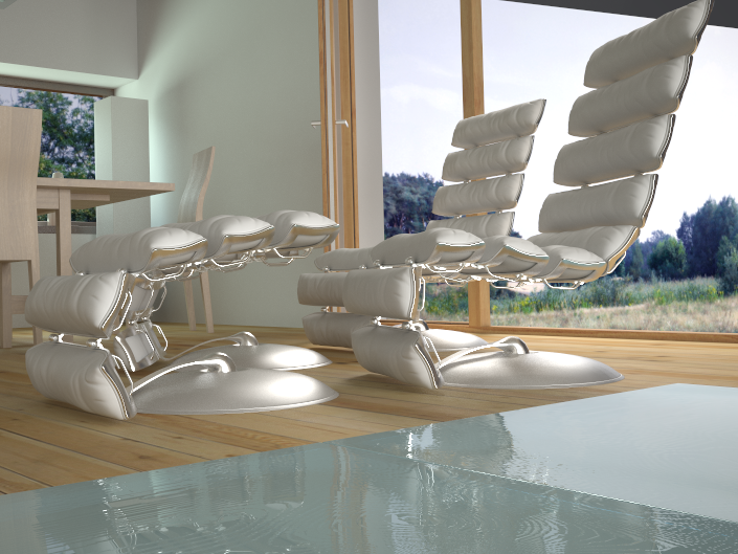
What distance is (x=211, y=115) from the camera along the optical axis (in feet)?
19.7

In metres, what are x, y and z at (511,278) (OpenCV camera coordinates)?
(0.38, 0.00, 2.51)

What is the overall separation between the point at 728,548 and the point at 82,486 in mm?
818

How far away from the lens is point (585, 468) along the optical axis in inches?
52.2

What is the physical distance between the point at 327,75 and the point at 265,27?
1438 mm

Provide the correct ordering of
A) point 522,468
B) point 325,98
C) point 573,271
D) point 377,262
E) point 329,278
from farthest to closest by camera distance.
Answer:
point 325,98, point 329,278, point 377,262, point 573,271, point 522,468

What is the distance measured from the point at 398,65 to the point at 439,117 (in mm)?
1441

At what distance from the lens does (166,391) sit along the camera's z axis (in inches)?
79.6

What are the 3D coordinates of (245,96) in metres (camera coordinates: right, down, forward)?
(-0.77, -1.12, 5.71)

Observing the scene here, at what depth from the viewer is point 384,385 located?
2.38m

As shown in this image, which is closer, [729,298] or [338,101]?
[729,298]

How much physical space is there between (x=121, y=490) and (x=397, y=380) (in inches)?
52.0

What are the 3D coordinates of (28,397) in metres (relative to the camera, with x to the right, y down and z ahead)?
(-0.85, 0.30, 2.29)

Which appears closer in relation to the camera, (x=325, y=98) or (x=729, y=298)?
(x=729, y=298)

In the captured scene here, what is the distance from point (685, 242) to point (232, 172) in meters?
3.06

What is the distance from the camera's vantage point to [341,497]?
3.85ft

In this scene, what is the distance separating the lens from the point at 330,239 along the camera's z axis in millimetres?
2086

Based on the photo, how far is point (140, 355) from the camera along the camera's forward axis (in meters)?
2.80

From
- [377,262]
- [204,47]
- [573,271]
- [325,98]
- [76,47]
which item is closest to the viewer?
[573,271]

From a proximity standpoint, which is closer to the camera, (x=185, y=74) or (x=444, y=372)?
(x=444, y=372)

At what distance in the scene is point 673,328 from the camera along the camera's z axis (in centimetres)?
372

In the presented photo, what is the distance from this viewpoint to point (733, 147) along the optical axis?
3514mm

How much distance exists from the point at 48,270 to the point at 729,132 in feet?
14.9
